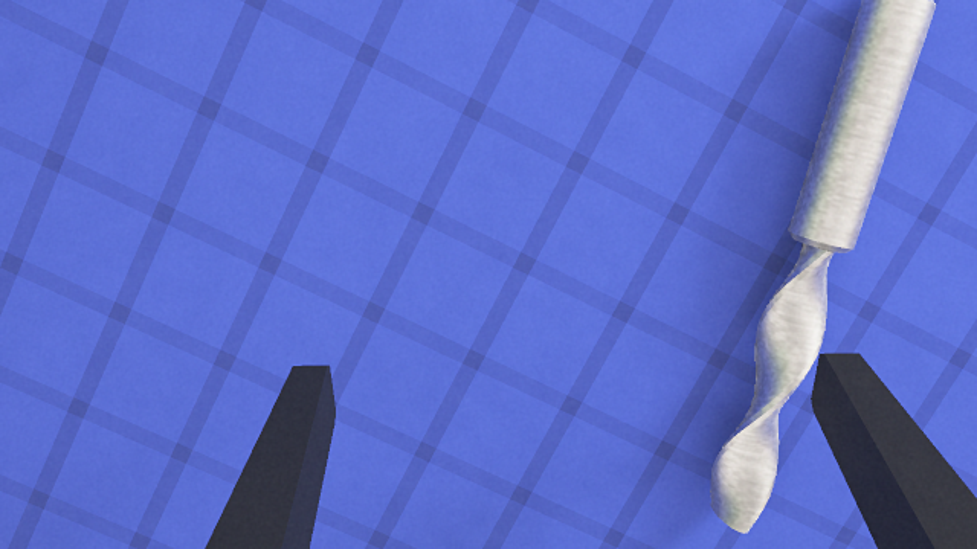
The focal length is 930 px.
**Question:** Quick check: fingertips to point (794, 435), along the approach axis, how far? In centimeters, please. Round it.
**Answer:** 2 centimeters along the approach axis.

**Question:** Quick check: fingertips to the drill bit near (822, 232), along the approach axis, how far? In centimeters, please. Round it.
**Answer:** 2 centimeters along the approach axis.

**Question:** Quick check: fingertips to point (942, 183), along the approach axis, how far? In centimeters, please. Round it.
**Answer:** 3 centimeters along the approach axis.

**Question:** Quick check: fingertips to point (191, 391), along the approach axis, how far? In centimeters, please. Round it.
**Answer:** 2 centimeters along the approach axis.

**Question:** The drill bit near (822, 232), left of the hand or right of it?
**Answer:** Right, as far as I can tell.

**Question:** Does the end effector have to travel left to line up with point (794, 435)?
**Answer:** No

